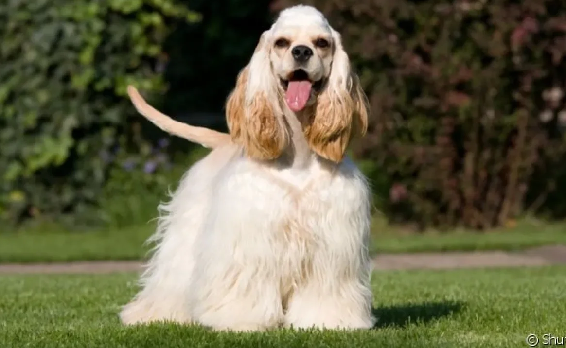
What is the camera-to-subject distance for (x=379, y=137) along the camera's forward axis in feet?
47.0

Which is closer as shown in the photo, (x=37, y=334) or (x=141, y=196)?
(x=37, y=334)

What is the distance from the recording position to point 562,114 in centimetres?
1491

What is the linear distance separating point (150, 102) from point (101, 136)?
0.73 metres

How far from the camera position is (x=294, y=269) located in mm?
6195

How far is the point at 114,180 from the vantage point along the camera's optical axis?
1519cm

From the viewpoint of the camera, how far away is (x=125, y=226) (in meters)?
15.2

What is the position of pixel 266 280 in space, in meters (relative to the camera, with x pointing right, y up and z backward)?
(-0.08, -0.53, -6.20)

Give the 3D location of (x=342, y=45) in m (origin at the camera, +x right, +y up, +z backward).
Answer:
(0.31, 0.68, -6.53)

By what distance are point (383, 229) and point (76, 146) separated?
12.7 ft

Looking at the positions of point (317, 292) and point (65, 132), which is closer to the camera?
point (317, 292)

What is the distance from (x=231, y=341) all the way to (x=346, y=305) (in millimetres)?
715

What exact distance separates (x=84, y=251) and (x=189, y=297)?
22.2ft

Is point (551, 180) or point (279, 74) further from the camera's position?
point (551, 180)

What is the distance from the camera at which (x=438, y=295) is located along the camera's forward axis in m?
8.59

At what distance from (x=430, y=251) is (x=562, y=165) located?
2.68 m

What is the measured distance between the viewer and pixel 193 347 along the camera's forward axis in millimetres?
5793

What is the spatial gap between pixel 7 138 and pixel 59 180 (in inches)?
31.7

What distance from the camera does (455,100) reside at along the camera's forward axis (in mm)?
13953

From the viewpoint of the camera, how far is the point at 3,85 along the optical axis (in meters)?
14.8

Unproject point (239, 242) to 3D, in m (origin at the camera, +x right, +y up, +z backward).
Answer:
(-0.21, -0.34, -6.18)
